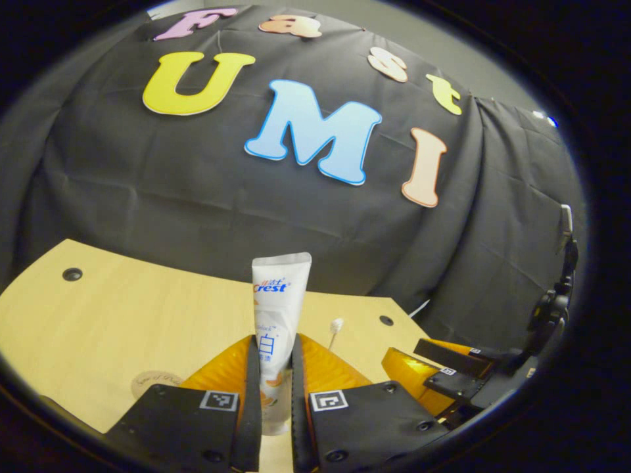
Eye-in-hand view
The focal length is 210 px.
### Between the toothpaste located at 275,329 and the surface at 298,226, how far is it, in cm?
About 65.8 centimetres.

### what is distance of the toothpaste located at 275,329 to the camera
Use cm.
The toothpaste located at 275,329 sits about 10.2 centimetres away.

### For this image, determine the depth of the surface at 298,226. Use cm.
75.2 centimetres from the camera.

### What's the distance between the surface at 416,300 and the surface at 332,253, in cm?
About 72.0 centimetres apart.

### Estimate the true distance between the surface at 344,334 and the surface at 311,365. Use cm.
Around 50.1 centimetres, point to point.

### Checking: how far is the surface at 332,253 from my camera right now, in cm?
It's 83.7 centimetres away.

